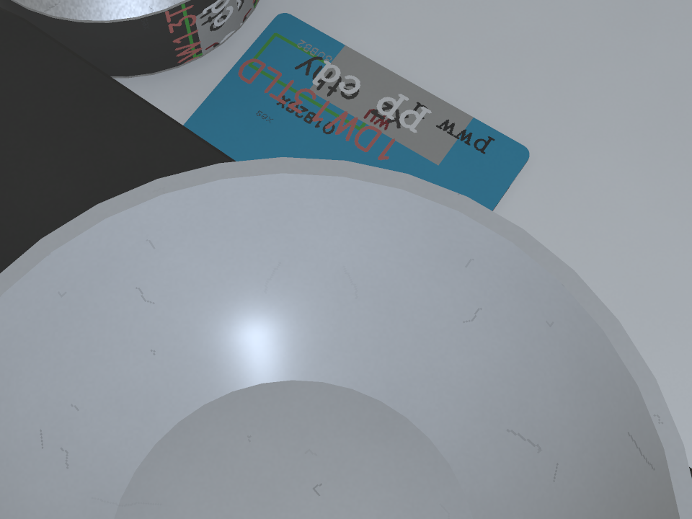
(1) is the camera less than 10 centimetres away from the surface at (117,361)
True or false?
Solution: False.
(2) Tell me if the surface at (148,52) is nearer to the camera than 40 centimetres. True or false?
Solution: True.
(3) From this vantage point, how far off is the surface at (554,293)? (in cm) Roughly is fine.
Solution: Close to 17 centimetres.
(4) distance camera the surface at (528,408)
(in cm) Roughly is fine.
Solution: Approximately 18 centimetres.
(5) Camera distance of the surface at (494,478)? (in cm) Roughly is fine.
Solution: It's roughly 18 centimetres from the lens.
(6) Guess how far the surface at (451,364) is from the lens. (in cm) Roughly is fine.
Solution: The depth is 19 centimetres.
(7) Work out how far the surface at (406,169) is from the camera's viewpoint. (in cm) Roughly is fine.
Solution: The depth is 30 centimetres.
(8) In three-dimensional space, how far apart are the surface at (554,293) and the surface at (148,52)? (in cm) Roughly is fine.
Solution: Just about 17 centimetres.
